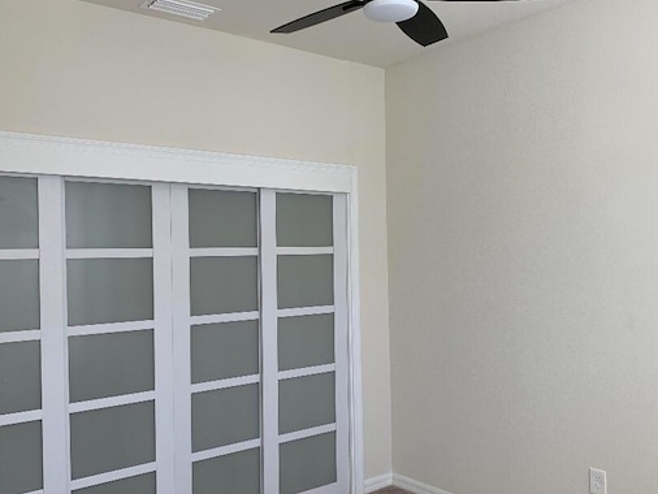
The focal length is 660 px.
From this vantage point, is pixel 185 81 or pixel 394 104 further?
pixel 394 104

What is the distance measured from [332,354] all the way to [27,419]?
1891 mm

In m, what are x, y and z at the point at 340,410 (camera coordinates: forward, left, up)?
(4.30, -0.07, -1.06)

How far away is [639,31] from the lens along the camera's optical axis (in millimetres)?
3147

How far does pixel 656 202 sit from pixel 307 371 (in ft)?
7.14

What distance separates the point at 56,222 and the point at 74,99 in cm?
61

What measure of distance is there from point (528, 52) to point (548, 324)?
1453mm

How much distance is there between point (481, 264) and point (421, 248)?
47cm

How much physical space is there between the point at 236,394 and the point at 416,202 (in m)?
1.64

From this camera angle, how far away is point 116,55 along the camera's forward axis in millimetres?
3327

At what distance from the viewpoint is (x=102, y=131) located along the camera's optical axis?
326cm

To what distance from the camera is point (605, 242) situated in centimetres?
328

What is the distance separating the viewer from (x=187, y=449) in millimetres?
3612

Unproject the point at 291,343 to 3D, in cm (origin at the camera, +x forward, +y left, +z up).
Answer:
(409, 23, -60)

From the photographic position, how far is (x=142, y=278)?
3.47 m

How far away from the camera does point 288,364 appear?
4057 mm

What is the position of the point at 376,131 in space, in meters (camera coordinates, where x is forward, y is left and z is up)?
(4.45, -0.32, 0.77)

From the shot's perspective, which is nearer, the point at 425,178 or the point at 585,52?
the point at 585,52

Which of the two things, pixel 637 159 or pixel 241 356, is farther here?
pixel 241 356

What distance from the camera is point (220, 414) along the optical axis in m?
3.76

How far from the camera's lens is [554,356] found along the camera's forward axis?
3.51 metres
